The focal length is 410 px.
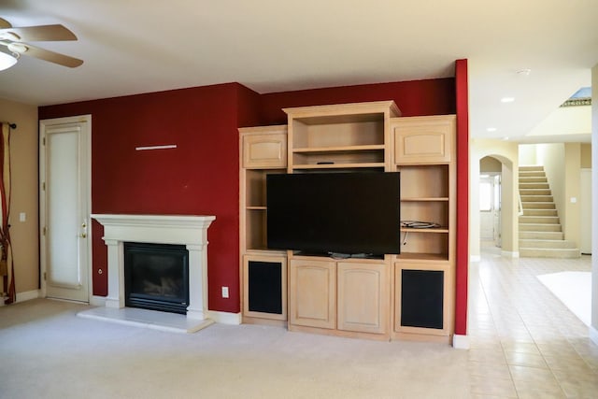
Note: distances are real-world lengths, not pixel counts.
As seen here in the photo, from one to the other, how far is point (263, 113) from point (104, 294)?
10.1 feet

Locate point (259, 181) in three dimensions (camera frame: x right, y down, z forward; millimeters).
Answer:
(-462, -207, 4773)

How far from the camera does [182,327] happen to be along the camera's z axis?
423 cm

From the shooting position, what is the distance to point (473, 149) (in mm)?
8875

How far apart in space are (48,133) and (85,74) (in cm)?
196

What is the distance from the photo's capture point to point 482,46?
11.1ft

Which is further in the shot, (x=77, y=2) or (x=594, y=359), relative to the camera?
(x=594, y=359)

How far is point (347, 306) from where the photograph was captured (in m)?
4.04

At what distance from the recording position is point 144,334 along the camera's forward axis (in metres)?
4.15

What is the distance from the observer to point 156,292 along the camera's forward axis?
487 centimetres

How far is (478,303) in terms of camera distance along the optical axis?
5.32 m

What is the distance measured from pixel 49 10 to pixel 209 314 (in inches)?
127

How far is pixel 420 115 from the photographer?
4.39 meters

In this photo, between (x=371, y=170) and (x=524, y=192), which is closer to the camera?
(x=371, y=170)

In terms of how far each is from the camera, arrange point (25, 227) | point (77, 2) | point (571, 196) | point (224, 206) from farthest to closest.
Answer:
point (571, 196)
point (25, 227)
point (224, 206)
point (77, 2)

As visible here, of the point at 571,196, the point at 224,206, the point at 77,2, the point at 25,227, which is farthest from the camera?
the point at 571,196

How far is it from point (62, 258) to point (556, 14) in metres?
6.01

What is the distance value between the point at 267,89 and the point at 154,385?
3.27 metres

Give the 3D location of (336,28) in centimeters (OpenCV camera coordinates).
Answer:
(28, -126, 303)

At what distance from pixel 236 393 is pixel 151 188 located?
2.88 m

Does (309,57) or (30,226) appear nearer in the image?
(309,57)

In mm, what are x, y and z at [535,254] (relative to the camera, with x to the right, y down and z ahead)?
(5296, 1233, 9164)

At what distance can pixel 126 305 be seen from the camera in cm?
500
